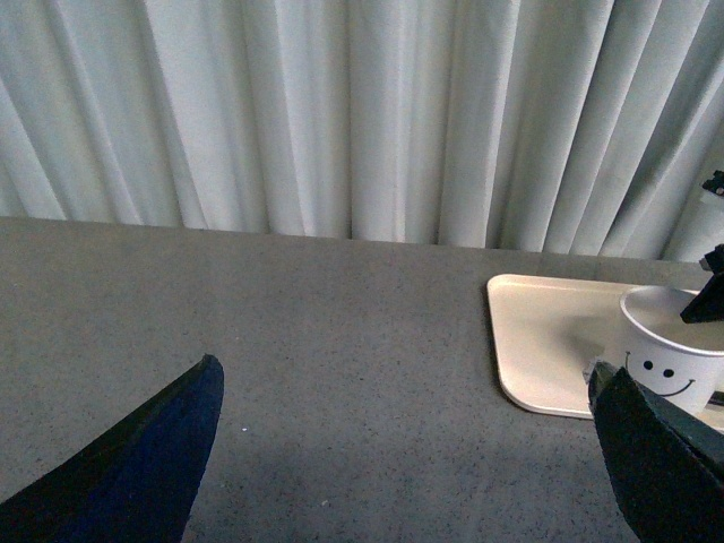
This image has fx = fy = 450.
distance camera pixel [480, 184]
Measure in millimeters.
Approx. 610 mm.
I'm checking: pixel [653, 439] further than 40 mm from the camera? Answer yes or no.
Yes.
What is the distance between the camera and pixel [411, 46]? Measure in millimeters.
Approx. 540 mm.
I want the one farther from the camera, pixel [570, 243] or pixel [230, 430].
Pixel [570, 243].
